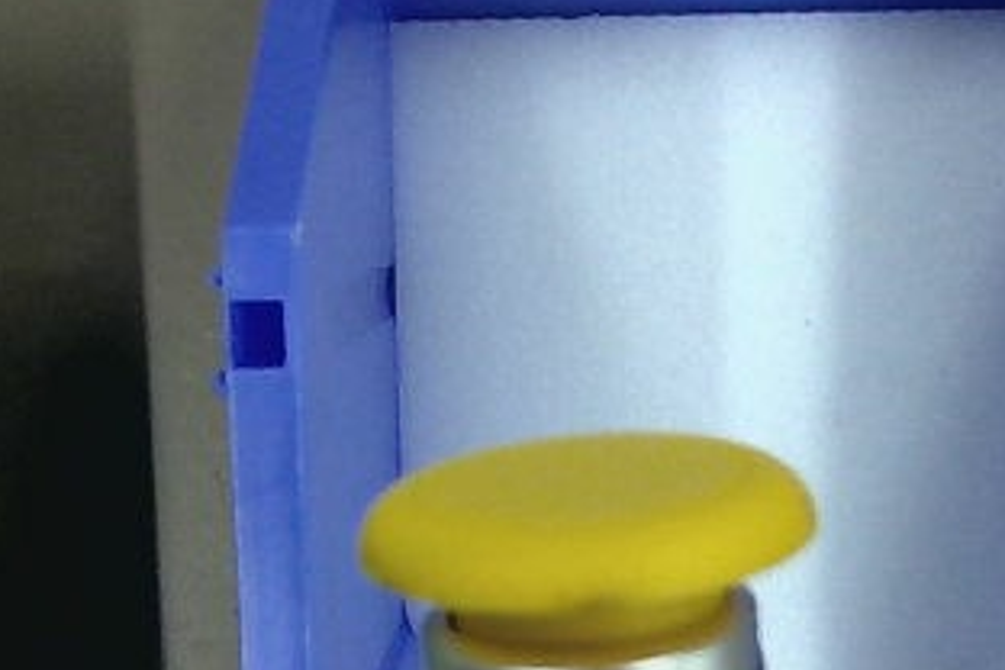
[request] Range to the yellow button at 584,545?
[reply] about 124 millimeters
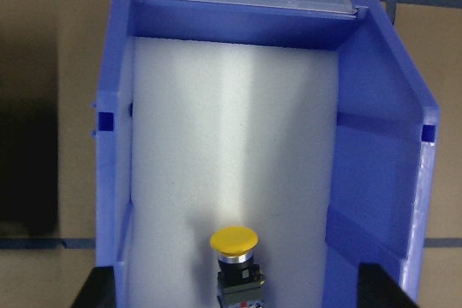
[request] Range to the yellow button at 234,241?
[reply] about 319 millimeters
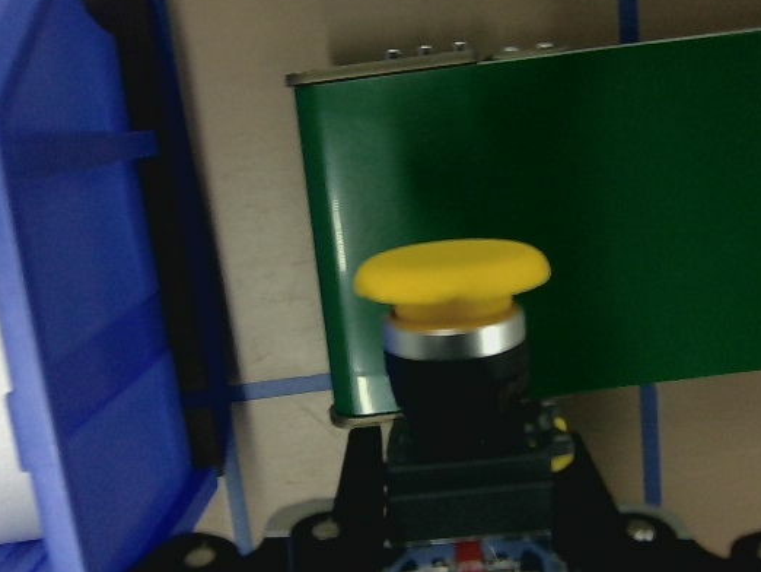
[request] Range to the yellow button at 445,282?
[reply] about 143 millimeters
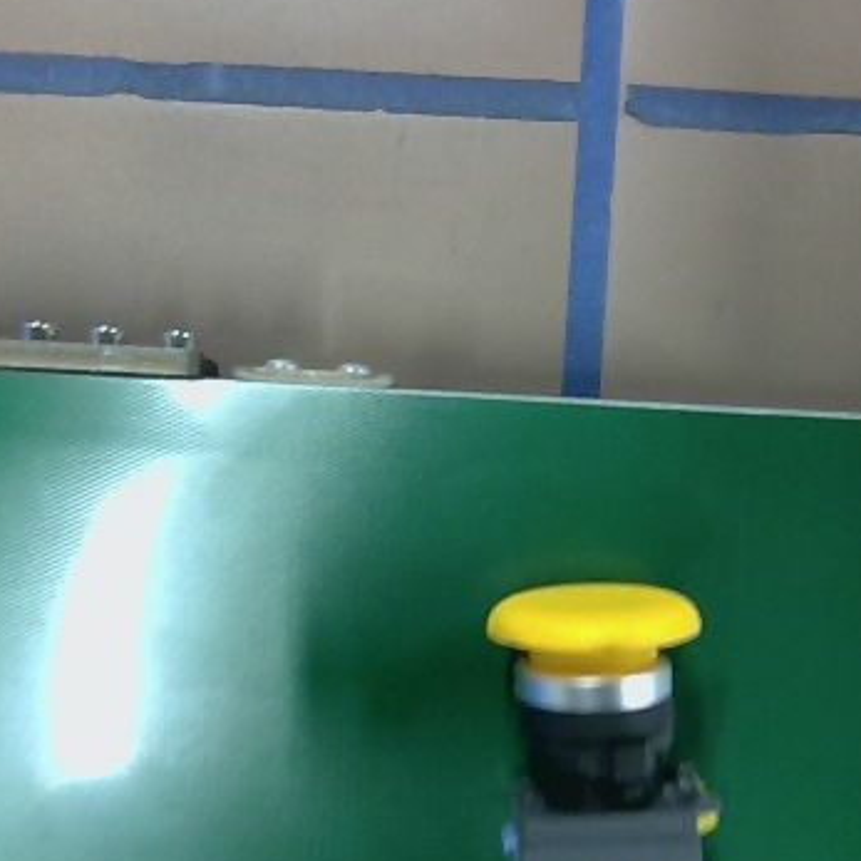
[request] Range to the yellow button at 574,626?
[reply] about 218 millimeters
